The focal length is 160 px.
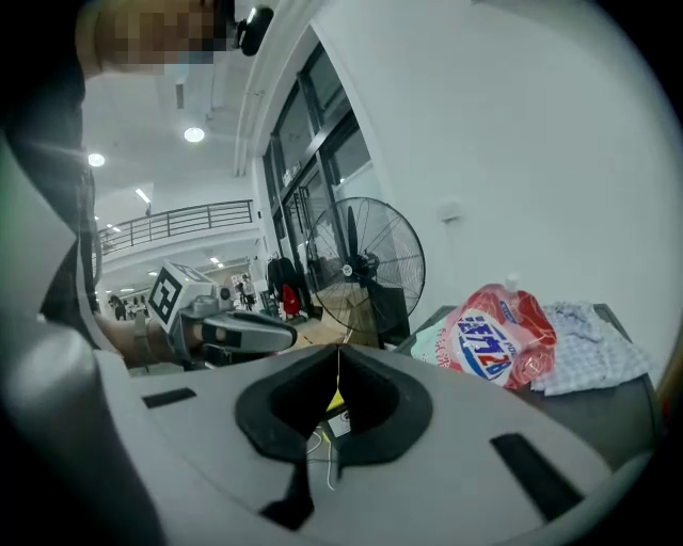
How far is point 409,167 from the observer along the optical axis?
807 mm

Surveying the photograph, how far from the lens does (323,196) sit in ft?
7.043

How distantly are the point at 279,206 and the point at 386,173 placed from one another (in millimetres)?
3161

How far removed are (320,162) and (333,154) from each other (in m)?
0.213

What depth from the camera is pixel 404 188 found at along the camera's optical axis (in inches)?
34.18

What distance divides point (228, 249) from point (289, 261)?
105.29 inches

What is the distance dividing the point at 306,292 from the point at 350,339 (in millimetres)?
2121

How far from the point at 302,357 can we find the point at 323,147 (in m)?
2.357

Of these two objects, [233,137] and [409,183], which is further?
[233,137]

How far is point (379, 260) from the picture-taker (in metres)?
0.863

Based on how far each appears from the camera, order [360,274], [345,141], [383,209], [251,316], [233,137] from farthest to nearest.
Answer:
[233,137]
[345,141]
[360,274]
[383,209]
[251,316]

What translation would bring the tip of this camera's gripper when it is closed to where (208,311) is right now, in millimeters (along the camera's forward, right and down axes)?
(54, -154, 1)

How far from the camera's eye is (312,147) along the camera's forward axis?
1.886m

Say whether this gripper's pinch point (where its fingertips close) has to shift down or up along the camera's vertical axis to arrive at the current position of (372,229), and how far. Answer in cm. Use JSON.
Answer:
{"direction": "up", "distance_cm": 25.5}

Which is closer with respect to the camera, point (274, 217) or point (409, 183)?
point (409, 183)

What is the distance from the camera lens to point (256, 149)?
11.285 ft

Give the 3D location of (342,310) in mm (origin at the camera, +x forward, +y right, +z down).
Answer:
(1392, 9, 383)

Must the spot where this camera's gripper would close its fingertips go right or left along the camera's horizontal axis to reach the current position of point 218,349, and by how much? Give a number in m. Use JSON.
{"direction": "left", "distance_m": 0.138}

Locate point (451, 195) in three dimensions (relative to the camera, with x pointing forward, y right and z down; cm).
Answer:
(67.5, 55.3, -35.9)

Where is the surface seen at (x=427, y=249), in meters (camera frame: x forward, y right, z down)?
(0.853, 0.492, -0.105)

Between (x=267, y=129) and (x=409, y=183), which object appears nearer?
(x=409, y=183)

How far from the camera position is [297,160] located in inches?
101.66

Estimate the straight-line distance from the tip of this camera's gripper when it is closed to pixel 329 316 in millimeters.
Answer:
1520

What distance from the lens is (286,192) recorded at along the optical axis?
2.873m

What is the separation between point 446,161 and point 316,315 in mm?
3043

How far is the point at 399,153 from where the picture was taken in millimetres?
820

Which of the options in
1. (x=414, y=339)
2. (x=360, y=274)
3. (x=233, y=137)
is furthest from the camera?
(x=233, y=137)
